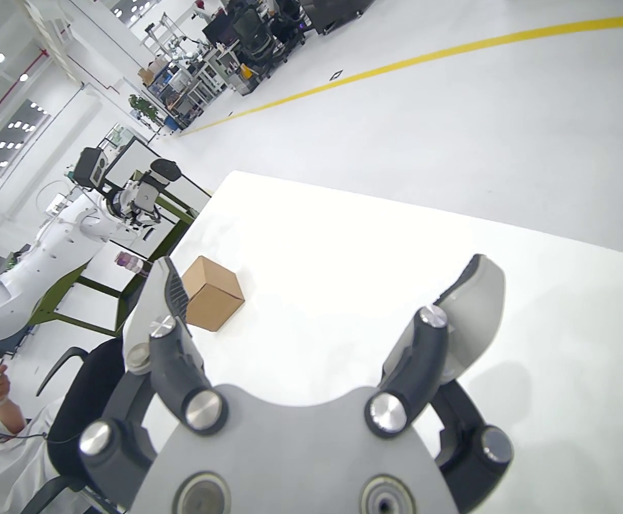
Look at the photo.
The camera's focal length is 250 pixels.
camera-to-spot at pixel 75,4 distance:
2987 mm
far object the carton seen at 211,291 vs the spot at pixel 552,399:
the carton seen at 211,291
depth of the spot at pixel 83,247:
510 mm
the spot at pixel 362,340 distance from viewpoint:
274 mm
